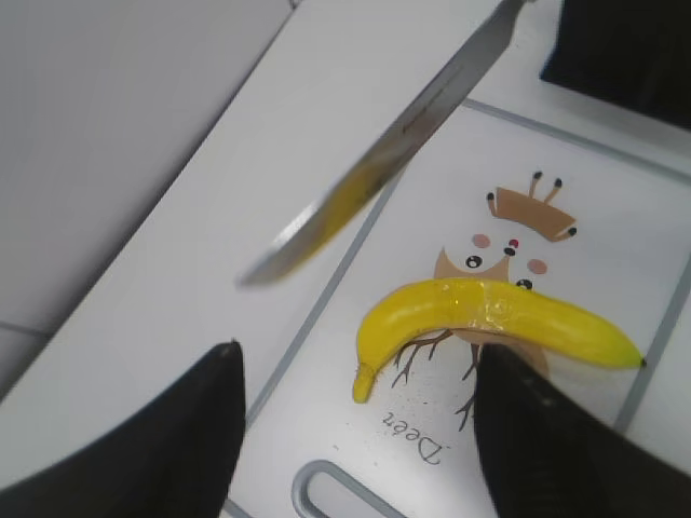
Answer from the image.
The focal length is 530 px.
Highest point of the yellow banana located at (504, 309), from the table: 3.7 cm
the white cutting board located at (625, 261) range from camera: 37.6 cm
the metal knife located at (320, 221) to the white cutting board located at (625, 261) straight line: 23.0 cm
